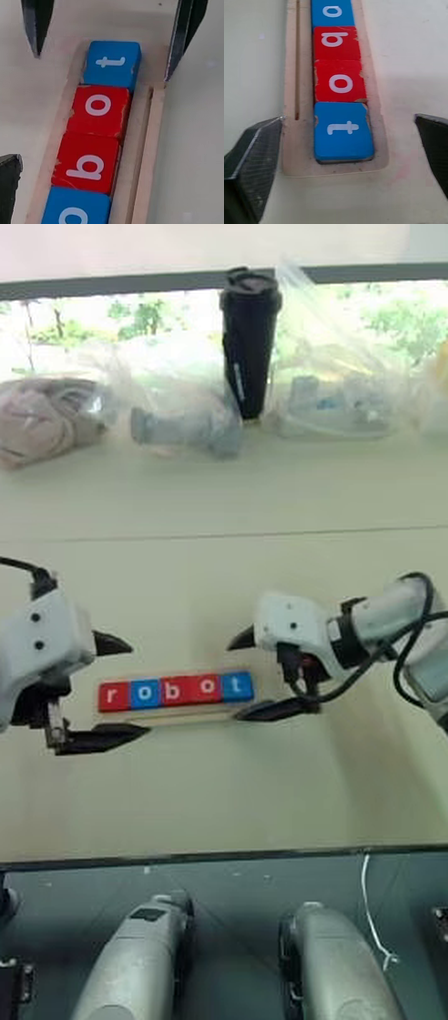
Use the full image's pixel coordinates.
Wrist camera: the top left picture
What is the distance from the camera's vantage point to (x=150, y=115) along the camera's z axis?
203 mm

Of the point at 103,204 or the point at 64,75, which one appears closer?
the point at 103,204

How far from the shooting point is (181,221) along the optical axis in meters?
0.174

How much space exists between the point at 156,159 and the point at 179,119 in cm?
2.8

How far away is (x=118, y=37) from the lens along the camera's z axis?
0.787ft

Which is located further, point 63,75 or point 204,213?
point 63,75

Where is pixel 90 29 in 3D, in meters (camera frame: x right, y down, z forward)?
(-0.014, -0.055, 0.245)

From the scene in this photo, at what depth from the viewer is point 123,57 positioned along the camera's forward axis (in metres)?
0.218

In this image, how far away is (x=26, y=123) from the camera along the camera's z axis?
213 mm

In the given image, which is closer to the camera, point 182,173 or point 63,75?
point 182,173

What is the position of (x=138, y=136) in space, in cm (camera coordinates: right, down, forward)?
(1.5, 1.4, 19.7)

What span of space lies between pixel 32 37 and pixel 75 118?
0.056 metres

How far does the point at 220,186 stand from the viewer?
0.181m

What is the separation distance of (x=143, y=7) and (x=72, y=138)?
11.1 cm

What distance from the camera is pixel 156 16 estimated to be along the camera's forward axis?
245 mm

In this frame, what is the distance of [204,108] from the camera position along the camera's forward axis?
8.11 inches

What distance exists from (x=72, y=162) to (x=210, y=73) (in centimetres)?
9.8

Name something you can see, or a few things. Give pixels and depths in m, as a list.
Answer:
- wooden tray (142, 195): 0.179 m
